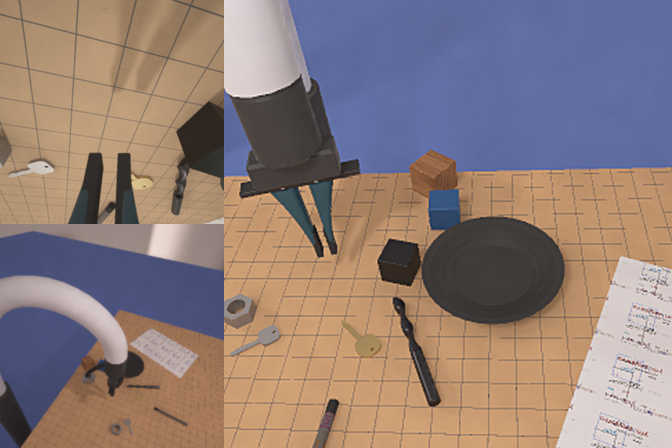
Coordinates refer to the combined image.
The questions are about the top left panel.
What distance is the block near x=219, y=142 from the camera at (cm)?
=> 9.6cm
Is the pen near x=106, y=213 or is the key near x=35, y=167 the farther one from the camera?
=> the pen
how far away is the spot at pixel x=39, y=27 from the camera in this shot
Report lengths in cm.
=> 9.1cm
For the log: distance between the spot at pixel x=43, y=70 and the spot at pixel x=122, y=151 (cm)?
=> 9.8cm
If you measured straight from the block near x=219, y=142 to the key near x=35, y=167 with a ruler, what would you get (cm)?
=> 16.7cm
What's the spatial distance between the spot at pixel x=10, y=10 and the spot at pixel x=57, y=153 (cm)?
=> 11.5cm
Order the spot at pixel x=122, y=151 and the spot at pixel x=192, y=106 by distance to the camera: which is closest?
=> the spot at pixel x=192, y=106
